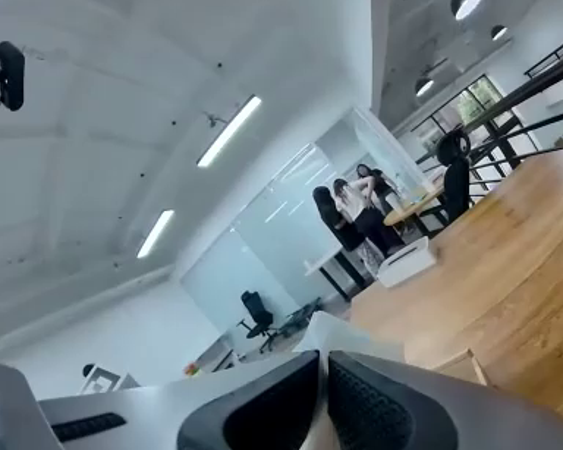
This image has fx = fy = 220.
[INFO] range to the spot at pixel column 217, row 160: 13 ft
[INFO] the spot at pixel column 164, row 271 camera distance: 15 ft
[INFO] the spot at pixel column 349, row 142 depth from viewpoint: 12 ft
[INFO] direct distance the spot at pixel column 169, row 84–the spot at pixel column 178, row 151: 4 ft
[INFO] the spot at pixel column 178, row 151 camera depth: 11 ft
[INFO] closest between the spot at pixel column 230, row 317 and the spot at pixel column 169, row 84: the spot at pixel column 169, row 84
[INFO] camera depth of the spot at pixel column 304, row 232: 12 ft
